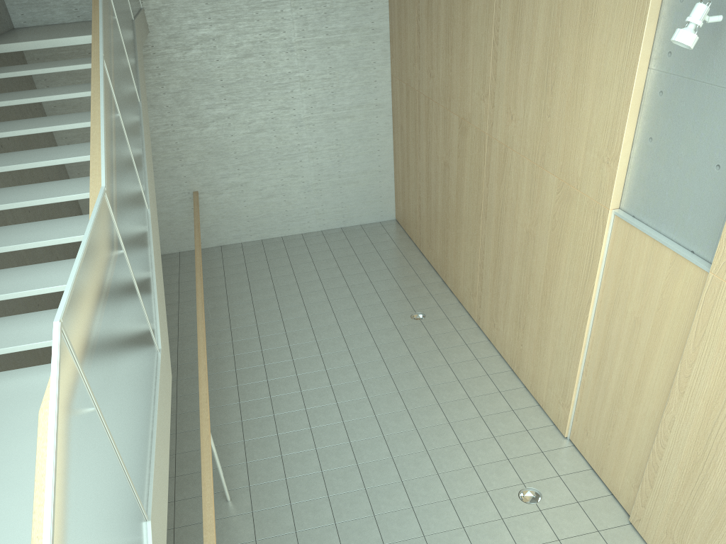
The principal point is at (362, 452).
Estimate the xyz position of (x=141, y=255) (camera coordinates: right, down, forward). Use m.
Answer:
(-1.46, -1.29, 3.96)

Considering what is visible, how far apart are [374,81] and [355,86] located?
28cm

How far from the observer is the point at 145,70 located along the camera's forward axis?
7.88 m

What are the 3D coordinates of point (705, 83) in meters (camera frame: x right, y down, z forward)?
(1.82, -1.97, 3.21)

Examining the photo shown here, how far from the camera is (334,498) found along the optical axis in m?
5.08

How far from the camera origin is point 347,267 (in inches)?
337

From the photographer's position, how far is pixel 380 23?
8114 millimetres

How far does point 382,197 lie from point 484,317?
3.90m

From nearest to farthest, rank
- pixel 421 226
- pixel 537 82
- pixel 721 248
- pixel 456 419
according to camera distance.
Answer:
1. pixel 721 248
2. pixel 537 82
3. pixel 456 419
4. pixel 421 226

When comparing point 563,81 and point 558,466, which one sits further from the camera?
point 558,466

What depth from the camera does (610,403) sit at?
4656 millimetres

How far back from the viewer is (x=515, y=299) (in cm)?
591

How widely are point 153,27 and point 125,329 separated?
673cm

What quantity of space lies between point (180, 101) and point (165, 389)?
634 cm

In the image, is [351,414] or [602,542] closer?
[602,542]

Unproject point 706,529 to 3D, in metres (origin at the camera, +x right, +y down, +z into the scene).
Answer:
(2.16, 0.49, 3.79)

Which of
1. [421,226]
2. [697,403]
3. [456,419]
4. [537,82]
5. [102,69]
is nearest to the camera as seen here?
[697,403]

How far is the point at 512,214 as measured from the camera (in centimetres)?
560

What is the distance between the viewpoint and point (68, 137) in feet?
26.8

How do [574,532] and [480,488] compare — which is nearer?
[574,532]

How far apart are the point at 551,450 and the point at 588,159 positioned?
91.9 inches

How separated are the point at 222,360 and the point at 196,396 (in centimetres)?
70

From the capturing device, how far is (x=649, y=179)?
378 centimetres
